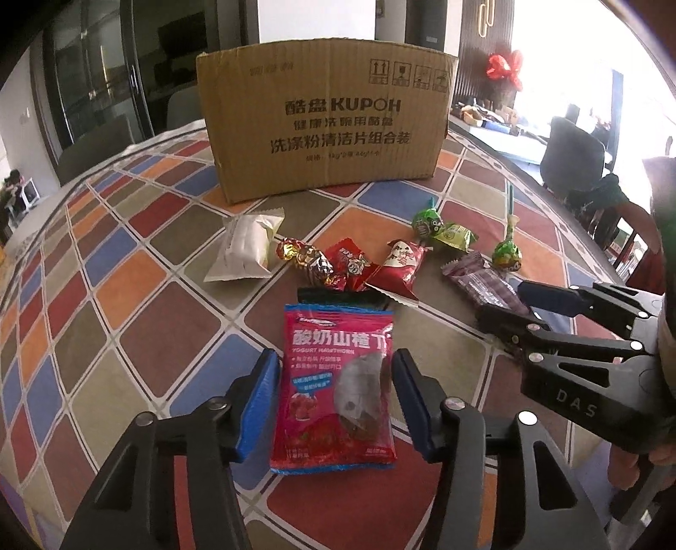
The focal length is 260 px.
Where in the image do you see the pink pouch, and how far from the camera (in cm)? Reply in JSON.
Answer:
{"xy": [334, 387], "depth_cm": 10.5}

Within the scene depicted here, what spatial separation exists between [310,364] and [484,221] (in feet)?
0.717

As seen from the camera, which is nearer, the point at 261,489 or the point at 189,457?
the point at 189,457

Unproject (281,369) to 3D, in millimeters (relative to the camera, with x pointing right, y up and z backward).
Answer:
(-26, -39, -118)

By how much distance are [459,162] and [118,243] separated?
44.8 centimetres

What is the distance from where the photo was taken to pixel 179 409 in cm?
11.7

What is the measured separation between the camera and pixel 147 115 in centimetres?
96.7

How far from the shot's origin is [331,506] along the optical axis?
0.290 feet

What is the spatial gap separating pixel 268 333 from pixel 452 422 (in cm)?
11.3

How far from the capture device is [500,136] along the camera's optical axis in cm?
175.6

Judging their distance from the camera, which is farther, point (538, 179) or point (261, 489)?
point (538, 179)

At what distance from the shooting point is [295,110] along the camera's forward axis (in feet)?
0.573

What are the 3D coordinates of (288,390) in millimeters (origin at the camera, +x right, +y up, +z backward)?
(-20, -44, -106)

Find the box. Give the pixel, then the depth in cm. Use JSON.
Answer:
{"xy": [325, 119], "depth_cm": 18.7}

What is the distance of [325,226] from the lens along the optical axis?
0.692 ft

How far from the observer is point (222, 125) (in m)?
0.166

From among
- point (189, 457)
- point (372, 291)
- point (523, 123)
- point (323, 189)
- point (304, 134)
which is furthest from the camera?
point (523, 123)

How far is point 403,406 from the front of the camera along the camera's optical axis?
0.095 m

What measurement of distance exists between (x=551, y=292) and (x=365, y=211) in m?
0.168

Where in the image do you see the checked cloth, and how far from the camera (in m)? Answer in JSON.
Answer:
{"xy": [127, 339], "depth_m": 0.142}
